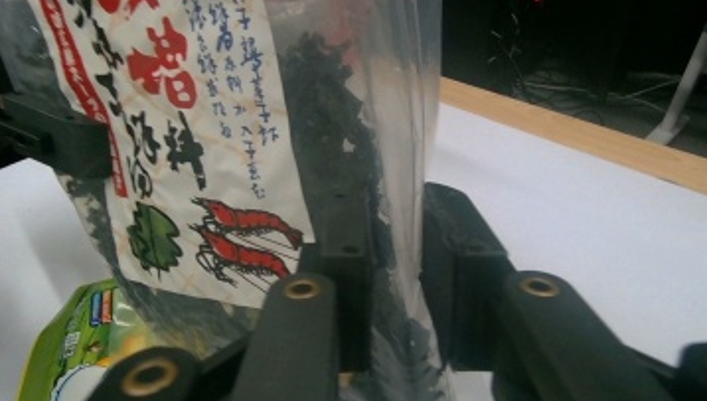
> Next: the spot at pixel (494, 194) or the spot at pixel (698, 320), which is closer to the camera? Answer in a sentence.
Looking at the spot at pixel (494, 194) and the spot at pixel (698, 320), the camera sits closer to the spot at pixel (698, 320).
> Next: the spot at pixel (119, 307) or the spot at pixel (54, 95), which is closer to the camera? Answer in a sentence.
Looking at the spot at pixel (119, 307) and the spot at pixel (54, 95), the camera sits closer to the spot at pixel (54, 95).
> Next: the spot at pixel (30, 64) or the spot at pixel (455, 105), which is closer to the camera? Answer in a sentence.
Looking at the spot at pixel (30, 64) and the spot at pixel (455, 105), the camera sits closer to the spot at pixel (30, 64).
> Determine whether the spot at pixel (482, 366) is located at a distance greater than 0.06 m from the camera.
Yep
